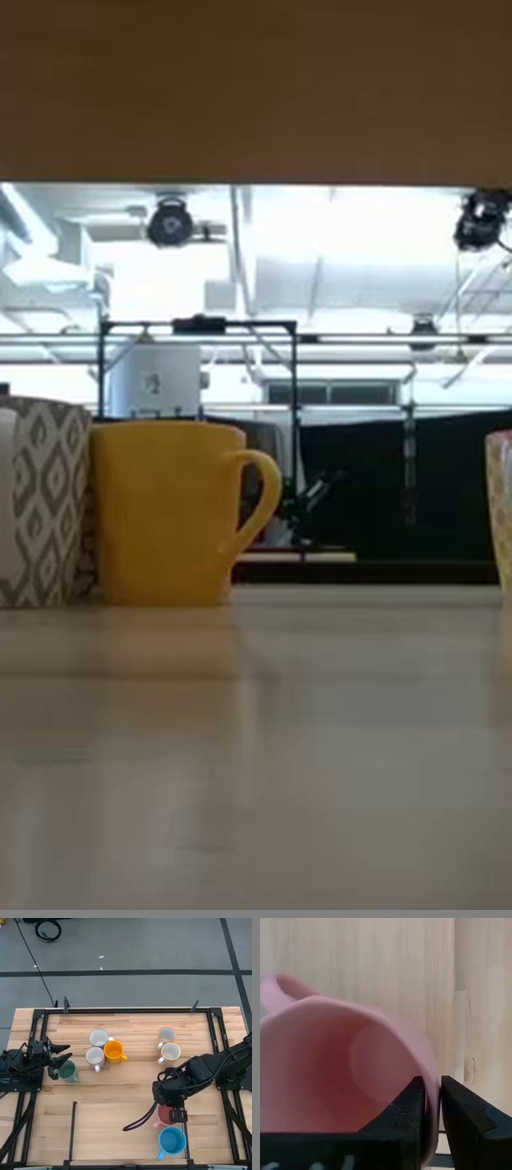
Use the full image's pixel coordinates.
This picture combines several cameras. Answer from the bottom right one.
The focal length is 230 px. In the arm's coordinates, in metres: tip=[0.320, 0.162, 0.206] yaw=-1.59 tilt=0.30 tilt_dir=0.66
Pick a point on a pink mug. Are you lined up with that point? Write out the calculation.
Pink mug: pixel (323, 1073)
Where the gripper would land: (446, 1056)
Offset right in the image ≈ -0.075 m
Offset up in the image ≈ -0.004 m
Image right, in the arm's axes = (cos(yaw), sin(yaw)) = (cos(-1.59), sin(-1.59)) = (-0.019, -1.000)
Image up, in the arm's axes = (-sin(yaw), cos(yaw)) = (1.000, -0.019)
Move = offset right × image right + offset up × image up = -0.075 × (-0.019, -1.000) + (-0.004) × (1.000, -0.019) = (-0.003, 0.075) m
Target = tip + move = (0.320, 0.162) + (-0.003, 0.075) = (0.317, 0.237) m
Length of the move = √((-0.003)² + 0.075²) = 0.075 m
Lined up (within 0.02 m)? 0.075 ≥ 0.02, so no
